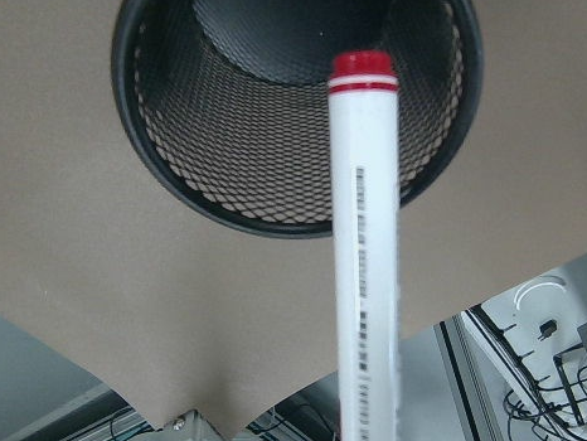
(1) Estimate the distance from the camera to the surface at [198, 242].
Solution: 31.0 cm
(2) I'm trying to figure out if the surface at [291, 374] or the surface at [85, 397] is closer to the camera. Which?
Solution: the surface at [291, 374]
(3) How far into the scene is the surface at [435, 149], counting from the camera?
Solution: 16.7 cm
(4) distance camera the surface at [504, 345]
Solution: 151.9 cm
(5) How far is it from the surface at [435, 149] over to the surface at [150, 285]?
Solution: 20.8 cm
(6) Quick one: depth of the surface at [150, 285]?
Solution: 32.7 cm
